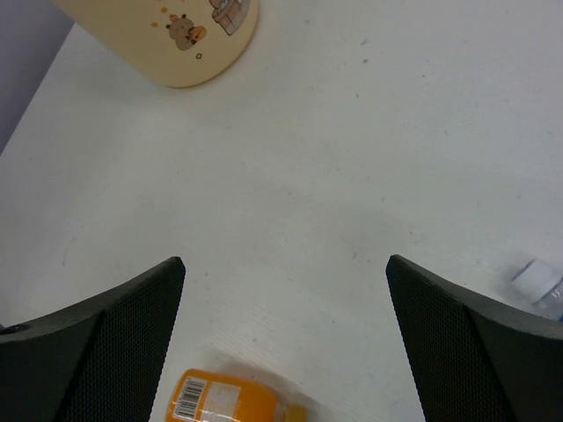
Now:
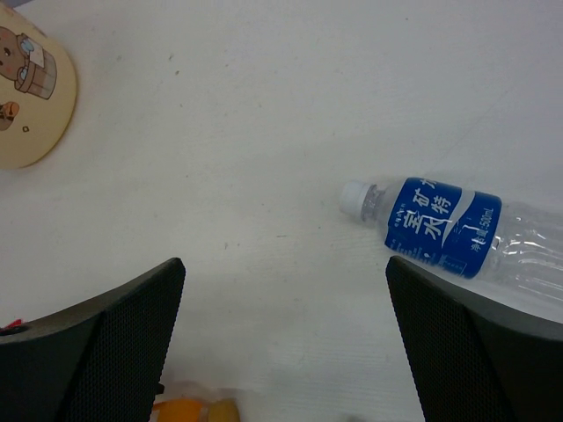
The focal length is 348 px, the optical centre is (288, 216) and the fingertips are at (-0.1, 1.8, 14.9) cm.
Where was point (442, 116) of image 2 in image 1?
out of view
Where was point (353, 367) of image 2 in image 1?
out of view
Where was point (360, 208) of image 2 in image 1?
[541, 296]
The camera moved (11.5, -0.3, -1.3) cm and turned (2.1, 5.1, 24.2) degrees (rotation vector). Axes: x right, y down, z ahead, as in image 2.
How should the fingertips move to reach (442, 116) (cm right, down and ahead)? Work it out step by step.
Same point in image 1: out of view, so can't triangulate
Depth ≈ 31.2 cm
Right of the camera ≈ 14.0 cm
Down from the camera ≈ -9.1 cm
Offset = (right, down, depth) - fingertips = (14.0, -9.1, 31.2) - (-0.1, 1.8, 14.9) = (14.1, -10.9, 16.3) cm
Would closing now pinch that exact spot? no
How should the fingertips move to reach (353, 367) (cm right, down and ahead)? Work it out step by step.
Same point in image 1: out of view, so can't triangulate
Depth ≈ 30.2 cm
Right of the camera ≈ 5.7 cm
Down from the camera ≈ 13.3 cm
Offset = (right, down, depth) - fingertips = (5.7, 13.3, 30.2) - (-0.1, 1.8, 14.9) = (5.8, 11.5, 15.3) cm
Would closing now pinch that exact spot? no
